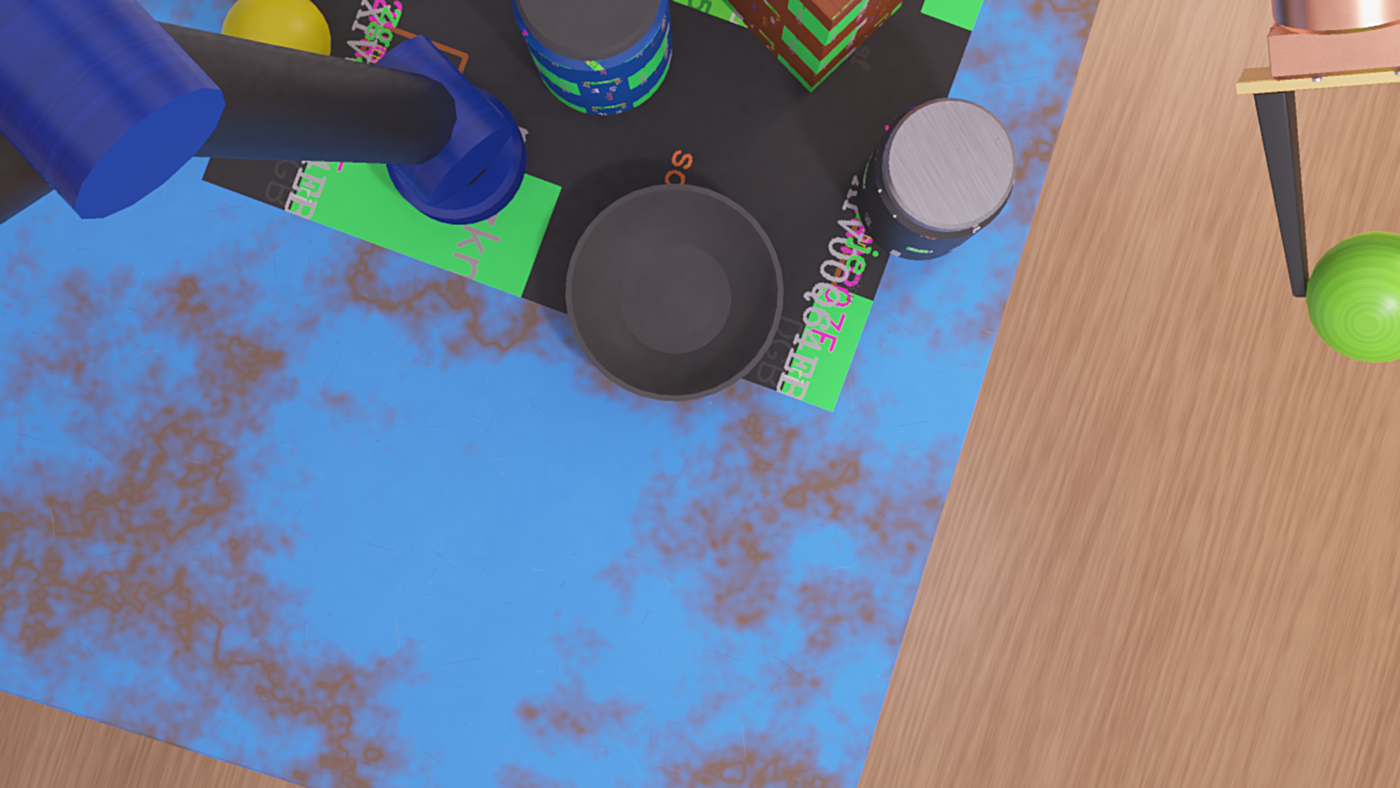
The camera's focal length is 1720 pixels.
Q: I need the actual distance from pixel (1280, 742) to the jar at pixel (936, 178), not the on-screen one. In cm, please. Roughly is fine.
A: 107
Q: Guess how far the jar at pixel (936, 178) is from the lens. In cm, please. Roughly is fine.
A: 81
Q: How much farther than the bowl at pixel (674, 292) is pixel (1342, 511) from the camera in cm? Roughly is fine.
A: 75
Q: Camera distance of pixel (841, 480) in cm? Roughly is fine.
A: 94
Q: Please report the distance between the lens and pixel (708, 265). In cm, please. Roughly is fine.
A: 94
Q: Of the two, pixel (1280, 742) and pixel (617, 300), which one is farther back?
A: pixel (1280, 742)
Q: How far into the scene is pixel (1251, 91), counting from the camera in cm? Roughly is fine.
A: 77
